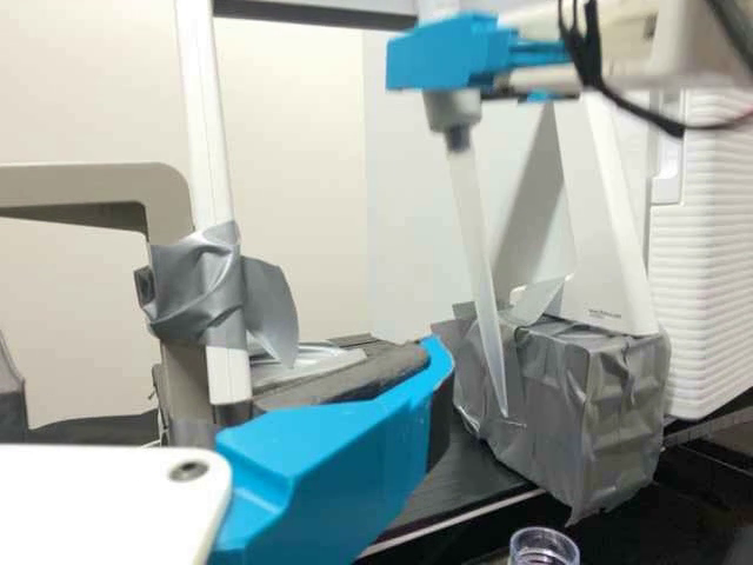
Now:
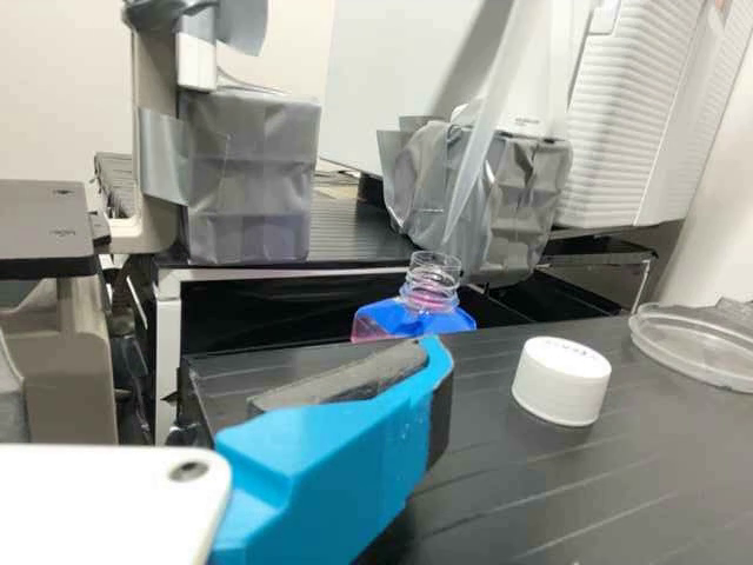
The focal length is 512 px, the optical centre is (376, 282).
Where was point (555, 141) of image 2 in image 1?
[647, 337]
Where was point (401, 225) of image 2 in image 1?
[477, 429]
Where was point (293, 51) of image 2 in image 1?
[332, 214]
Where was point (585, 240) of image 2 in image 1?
hidden
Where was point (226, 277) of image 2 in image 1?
out of view
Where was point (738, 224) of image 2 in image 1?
out of view
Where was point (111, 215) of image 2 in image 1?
hidden
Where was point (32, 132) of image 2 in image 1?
[96, 341]
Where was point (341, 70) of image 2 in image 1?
[382, 250]
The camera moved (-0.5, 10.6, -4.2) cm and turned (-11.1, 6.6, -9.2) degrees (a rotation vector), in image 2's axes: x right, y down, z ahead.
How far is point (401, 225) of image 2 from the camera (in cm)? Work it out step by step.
Match in image 1: (477, 429)
Lens distortion: small
Without the rotation = (477, 429) rotated by (11.1, -6.6, 9.2) degrees = (399, 334)
Disparity in y = 334 − 225 = 109 px
Pixels from centre = 334 − 282 = 52 px
Depth = (focal length × move down − pixels from centre × move ahead) / disparity = (512 × 10.6 − 52 × (-4.2)) / 109 = (5427.2 − (-218.4)) / 109 = 5645.6 / 109 = 51.8 cm
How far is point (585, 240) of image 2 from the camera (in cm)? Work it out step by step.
Match in image 1: hidden, so can't triangulate
Estimated depth ≈ 61.3 cm
